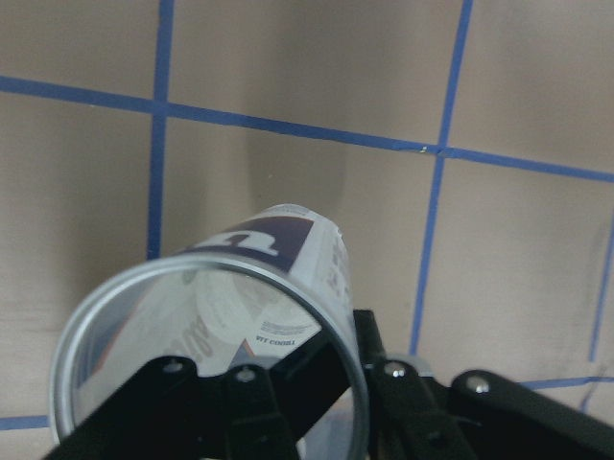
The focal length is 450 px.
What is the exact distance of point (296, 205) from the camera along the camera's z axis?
0.364m

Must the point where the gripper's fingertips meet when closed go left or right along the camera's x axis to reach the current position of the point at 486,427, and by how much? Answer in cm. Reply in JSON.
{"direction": "right", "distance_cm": 2.0}

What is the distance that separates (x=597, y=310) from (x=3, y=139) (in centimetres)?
58.8

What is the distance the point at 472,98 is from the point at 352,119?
0.396ft

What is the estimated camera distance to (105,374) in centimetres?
16.2

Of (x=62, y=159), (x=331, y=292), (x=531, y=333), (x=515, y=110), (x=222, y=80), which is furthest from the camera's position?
(x=531, y=333)

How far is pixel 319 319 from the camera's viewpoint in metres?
0.130

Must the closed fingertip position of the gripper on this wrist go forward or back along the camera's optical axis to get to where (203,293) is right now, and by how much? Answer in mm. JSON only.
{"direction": "forward", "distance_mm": 58}

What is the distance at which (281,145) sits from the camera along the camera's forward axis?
0.355m

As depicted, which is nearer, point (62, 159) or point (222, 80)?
point (62, 159)

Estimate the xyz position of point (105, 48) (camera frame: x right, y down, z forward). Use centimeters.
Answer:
(-14.2, -12.2, 30.2)

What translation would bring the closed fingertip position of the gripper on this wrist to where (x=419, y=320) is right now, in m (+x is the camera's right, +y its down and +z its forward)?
(0.088, 0.049, 0.268)

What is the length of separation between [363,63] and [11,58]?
0.248 metres

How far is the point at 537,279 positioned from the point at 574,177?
112mm

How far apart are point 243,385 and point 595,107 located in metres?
0.493

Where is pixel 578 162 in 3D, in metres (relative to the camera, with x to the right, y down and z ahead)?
(0.272, -0.068, 0.463)

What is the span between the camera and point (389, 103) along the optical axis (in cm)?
38.0

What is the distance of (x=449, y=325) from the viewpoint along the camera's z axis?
1.446 feet

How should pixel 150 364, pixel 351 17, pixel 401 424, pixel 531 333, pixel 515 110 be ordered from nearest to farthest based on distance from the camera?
pixel 401 424 → pixel 150 364 → pixel 351 17 → pixel 515 110 → pixel 531 333

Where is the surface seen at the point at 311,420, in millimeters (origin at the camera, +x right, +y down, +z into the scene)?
(-1, 54, 126)

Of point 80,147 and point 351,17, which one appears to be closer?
point 80,147

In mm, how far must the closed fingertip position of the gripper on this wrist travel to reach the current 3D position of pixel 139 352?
81

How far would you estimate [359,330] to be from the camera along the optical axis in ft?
0.480

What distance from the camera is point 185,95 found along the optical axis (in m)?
0.324

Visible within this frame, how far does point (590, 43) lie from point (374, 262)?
31.0 cm

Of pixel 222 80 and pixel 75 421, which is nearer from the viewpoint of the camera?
pixel 75 421

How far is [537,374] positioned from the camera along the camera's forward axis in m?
0.493
